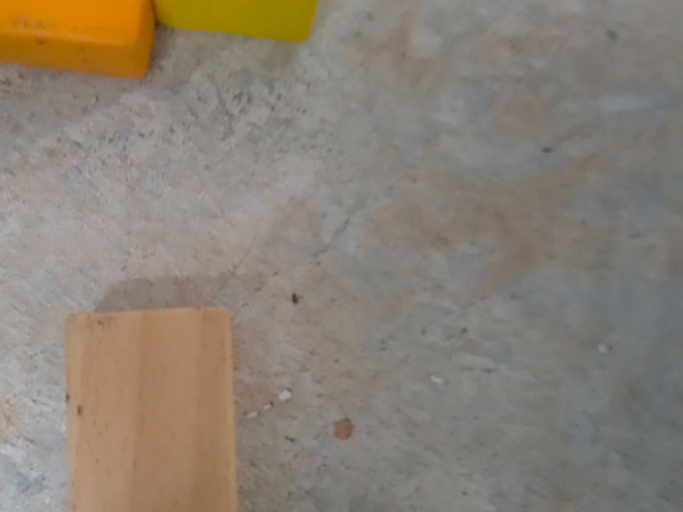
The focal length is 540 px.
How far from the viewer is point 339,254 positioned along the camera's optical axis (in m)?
0.11

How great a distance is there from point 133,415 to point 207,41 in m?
0.07

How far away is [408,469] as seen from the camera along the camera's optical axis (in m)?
0.11

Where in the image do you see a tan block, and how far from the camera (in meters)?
[151,466], 0.082 meters

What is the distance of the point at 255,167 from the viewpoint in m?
0.11

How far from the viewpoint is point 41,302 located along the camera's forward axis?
0.10 meters

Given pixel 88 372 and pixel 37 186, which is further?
pixel 37 186

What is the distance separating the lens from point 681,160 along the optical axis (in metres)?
0.12

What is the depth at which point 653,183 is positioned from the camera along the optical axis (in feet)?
0.41

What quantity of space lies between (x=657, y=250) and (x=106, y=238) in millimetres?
102

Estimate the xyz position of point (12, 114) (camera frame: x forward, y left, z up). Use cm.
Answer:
(10.2, 6.8, 2.9)

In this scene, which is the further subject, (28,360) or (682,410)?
(682,410)

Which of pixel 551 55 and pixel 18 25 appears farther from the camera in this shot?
pixel 551 55

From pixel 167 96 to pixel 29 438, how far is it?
0.07m

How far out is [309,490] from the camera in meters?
0.10

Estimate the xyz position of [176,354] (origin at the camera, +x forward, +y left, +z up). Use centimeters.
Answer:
(8.6, 2.7, -1.5)

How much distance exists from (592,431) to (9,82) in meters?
0.13

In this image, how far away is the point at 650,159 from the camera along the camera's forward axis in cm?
12.5
